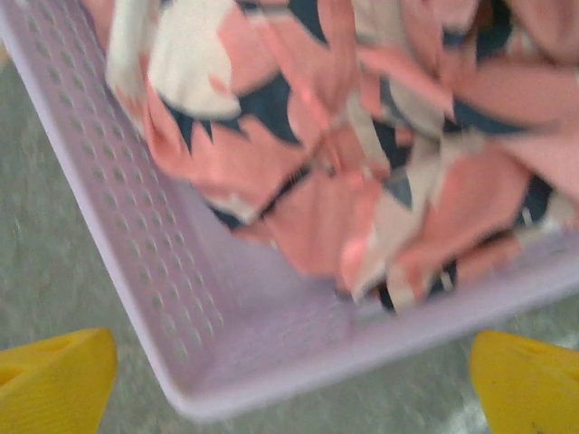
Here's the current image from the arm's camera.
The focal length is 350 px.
real distance the surface at (301, 357) to the pink printed cloth near (362, 154) (cm):
11.8
real distance the surface at (442, 300) to the surface at (350, 284) (cm):
4.4
real distance the surface at (380, 113) to the surface at (36, 299) (cm):
29.5
real distance the surface at (411, 302) to the surface at (448, 106) (cm):
8.4
the pink printed cloth near (362, 154) observed depth (cm):
20.9
camera-nearest of the surface at (350, 284) and the surface at (448, 106):
surface at (448, 106)
the surface at (301, 357) depth (cm):
16.0
